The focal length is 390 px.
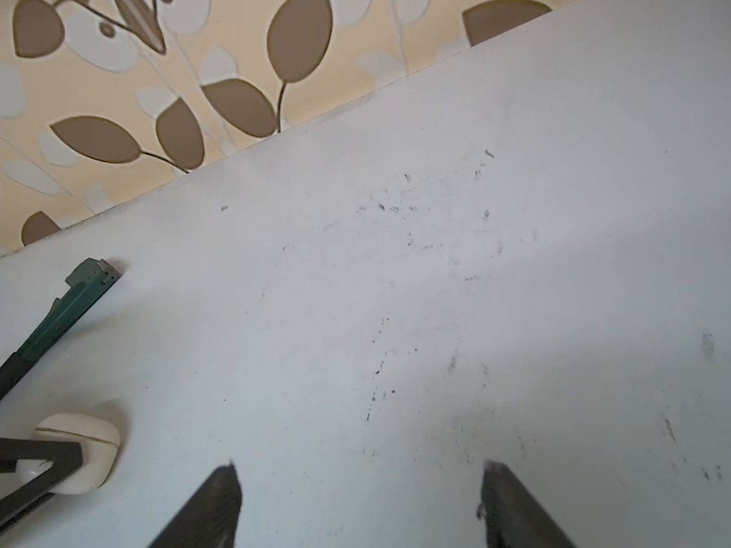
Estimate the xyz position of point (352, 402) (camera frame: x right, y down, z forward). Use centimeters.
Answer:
(-0.8, 7.3, 23.7)

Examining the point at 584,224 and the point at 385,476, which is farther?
the point at 584,224

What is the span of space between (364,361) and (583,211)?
16.9 cm

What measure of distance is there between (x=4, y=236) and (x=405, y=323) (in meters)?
0.795

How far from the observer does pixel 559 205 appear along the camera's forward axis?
26.6 cm

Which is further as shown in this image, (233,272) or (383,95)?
(383,95)

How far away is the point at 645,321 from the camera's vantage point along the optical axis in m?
0.201

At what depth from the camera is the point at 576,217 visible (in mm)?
255

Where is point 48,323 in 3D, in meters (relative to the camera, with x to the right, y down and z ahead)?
(-0.340, 0.050, 0.411)

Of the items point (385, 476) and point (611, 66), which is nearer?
point (385, 476)

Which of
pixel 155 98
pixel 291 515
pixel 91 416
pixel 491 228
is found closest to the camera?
pixel 291 515

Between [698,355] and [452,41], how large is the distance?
424 mm

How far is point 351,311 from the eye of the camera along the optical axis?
11.06 inches

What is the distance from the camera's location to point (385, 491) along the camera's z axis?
0.200 metres

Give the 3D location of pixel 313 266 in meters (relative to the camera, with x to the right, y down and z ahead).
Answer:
(-0.044, -0.006, 0.327)

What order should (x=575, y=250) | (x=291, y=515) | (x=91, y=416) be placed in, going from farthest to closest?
(x=91, y=416), (x=575, y=250), (x=291, y=515)

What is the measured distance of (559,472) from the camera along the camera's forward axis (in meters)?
0.177

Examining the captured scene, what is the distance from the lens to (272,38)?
46.9cm

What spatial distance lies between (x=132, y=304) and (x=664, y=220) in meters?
0.455

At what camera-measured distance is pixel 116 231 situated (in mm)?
535

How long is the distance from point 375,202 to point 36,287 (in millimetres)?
501

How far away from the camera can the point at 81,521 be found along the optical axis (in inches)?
10.32

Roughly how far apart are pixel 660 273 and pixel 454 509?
15.9 centimetres
